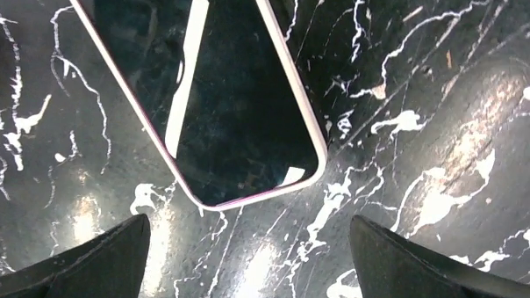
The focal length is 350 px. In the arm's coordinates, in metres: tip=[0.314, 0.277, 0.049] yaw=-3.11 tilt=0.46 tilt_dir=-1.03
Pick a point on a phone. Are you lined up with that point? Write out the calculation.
Phone: at (185, 33)
Where the gripper would land: (260, 194)
Gap right in the image ≈ -0.031 m
Gap up in the image ≈ 0.073 m
Image right, in the arm's axes = (cos(yaw), sin(yaw)) = (cos(-3.11), sin(-3.11)) = (-1.000, -0.032)
Image up, in the arm's axes = (-sin(yaw), cos(yaw)) = (0.032, -1.000)
Move = gap right × image right + gap up × image up = -0.031 × (-1.000, -0.032) + 0.073 × (0.032, -1.000) = (0.033, -0.072) m
New position = tip + move = (0.314, 0.277) + (0.033, -0.072) = (0.347, 0.205) m
Distance to move = √(0.033² + (-0.072)²) = 0.079 m
Lined up (within 0.02 m)? 0.079 ≥ 0.02, so no
